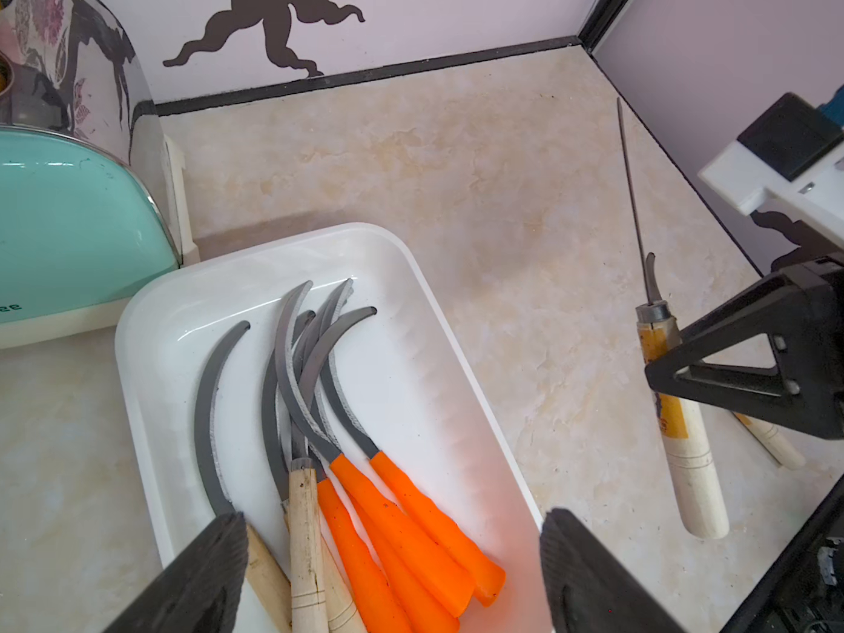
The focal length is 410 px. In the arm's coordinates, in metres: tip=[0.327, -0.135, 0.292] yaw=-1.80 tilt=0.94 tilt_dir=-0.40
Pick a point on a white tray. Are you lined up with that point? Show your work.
White tray: at (419, 405)
Spot straight below the gripper: (317, 523)
Gap right in the image ≈ 0.095 m
Gap up in the image ≈ 0.096 m
Image right, in the arm's axes = (cos(yaw), sin(yaw)) = (cos(-1.80), sin(-1.80)) = (-0.227, -0.974)
Image up, in the arm's axes = (-sin(yaw), cos(yaw)) = (0.974, -0.227)
Move = gap right · image right + gap up · image up = 0.095 · (-0.227, -0.974) + 0.096 · (0.974, -0.227) = (0.072, -0.114) m
Target = tip + move = (0.327, -0.135) + (0.072, -0.114) = (0.399, -0.249) m
Length of the move = √(0.072² + (-0.114)²) = 0.135 m
Lined up (within 0.02 m)? 0.135 ≥ 0.02, so no
